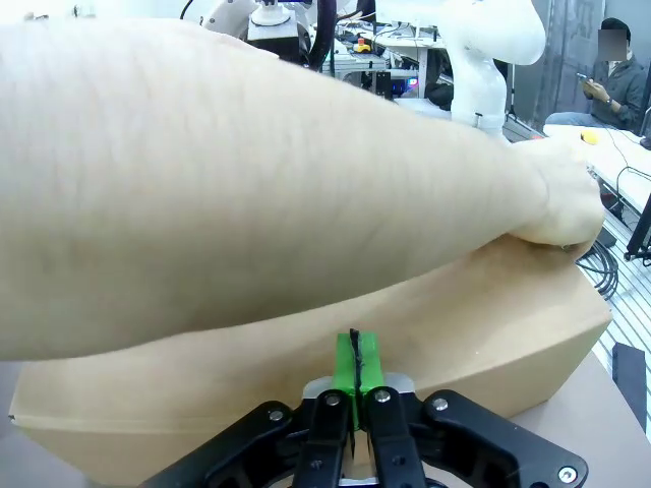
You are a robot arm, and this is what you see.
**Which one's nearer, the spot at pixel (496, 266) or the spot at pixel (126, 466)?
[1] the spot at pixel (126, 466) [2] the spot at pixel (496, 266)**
[1] the spot at pixel (126, 466)

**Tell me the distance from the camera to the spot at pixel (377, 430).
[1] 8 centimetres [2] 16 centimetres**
[1] 8 centimetres

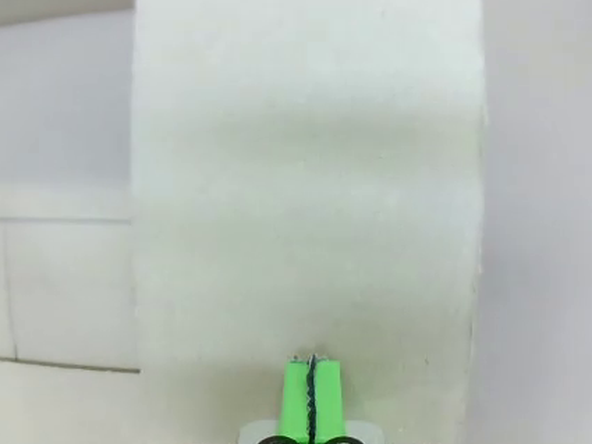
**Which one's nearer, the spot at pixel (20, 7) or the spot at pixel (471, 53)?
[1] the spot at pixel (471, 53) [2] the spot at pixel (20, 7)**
[1] the spot at pixel (471, 53)

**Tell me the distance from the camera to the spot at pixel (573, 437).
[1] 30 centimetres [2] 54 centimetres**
[1] 30 centimetres

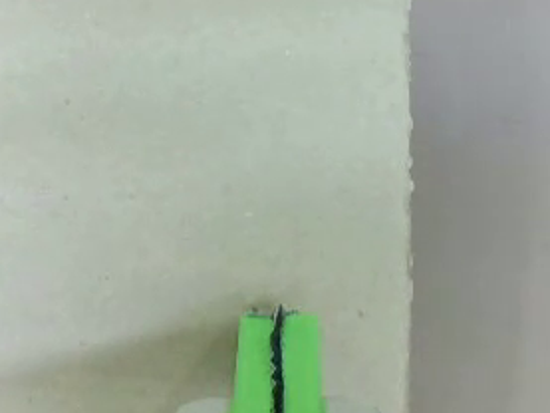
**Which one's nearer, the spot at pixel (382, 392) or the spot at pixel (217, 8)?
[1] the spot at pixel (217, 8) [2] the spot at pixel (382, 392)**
[1] the spot at pixel (217, 8)

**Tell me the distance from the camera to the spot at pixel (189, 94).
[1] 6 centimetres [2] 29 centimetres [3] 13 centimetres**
[3] 13 centimetres

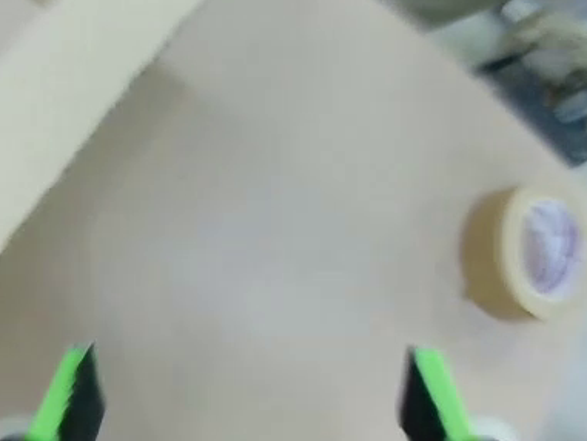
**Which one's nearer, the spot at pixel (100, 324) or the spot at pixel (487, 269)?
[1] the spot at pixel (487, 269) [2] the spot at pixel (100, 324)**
[2] the spot at pixel (100, 324)

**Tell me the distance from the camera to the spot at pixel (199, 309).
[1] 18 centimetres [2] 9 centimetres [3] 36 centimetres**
[3] 36 centimetres

